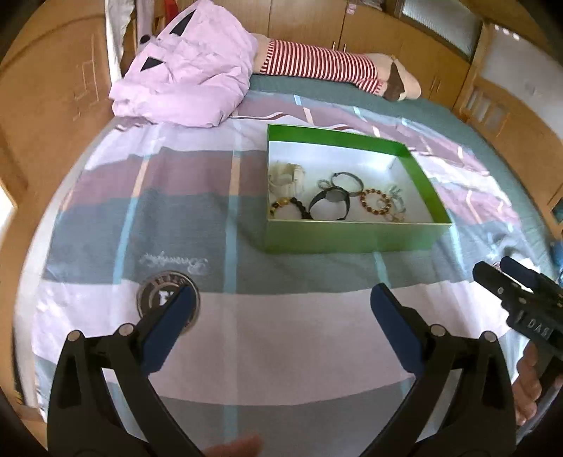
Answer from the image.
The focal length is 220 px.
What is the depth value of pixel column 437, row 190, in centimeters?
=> Approximately 39.5 centimeters
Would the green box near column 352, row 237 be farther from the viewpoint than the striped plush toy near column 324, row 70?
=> No
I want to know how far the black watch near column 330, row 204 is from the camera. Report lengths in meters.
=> Approximately 0.338 meters
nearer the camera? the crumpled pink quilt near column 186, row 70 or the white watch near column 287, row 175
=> The white watch
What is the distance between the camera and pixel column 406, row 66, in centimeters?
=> Approximately 90.5 centimeters
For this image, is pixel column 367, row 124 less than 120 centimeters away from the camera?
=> Yes
